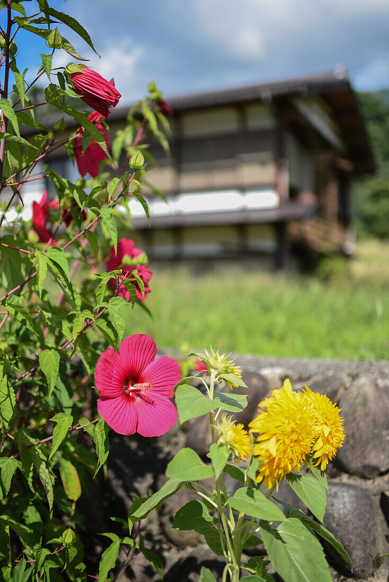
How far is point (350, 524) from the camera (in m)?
1.384
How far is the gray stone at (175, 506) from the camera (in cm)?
159.6
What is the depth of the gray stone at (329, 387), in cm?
165.2
